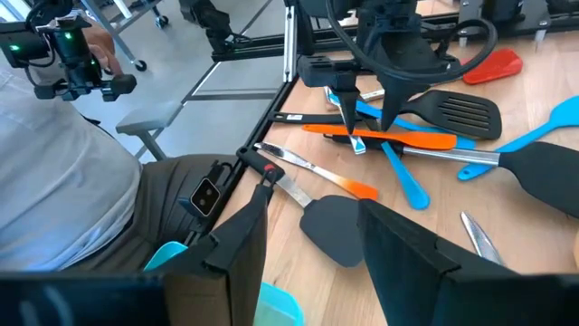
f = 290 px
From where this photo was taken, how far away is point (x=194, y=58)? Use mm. Roughly 3061 mm.
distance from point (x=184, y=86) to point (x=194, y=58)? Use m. Roughly 0.53 m.
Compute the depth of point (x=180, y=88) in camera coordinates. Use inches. Roughly 106 in.
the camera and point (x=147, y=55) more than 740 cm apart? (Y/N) N.
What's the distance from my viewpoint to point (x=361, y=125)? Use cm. Roughly 44 cm.
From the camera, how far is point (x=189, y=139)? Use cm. Roughly 209 cm.
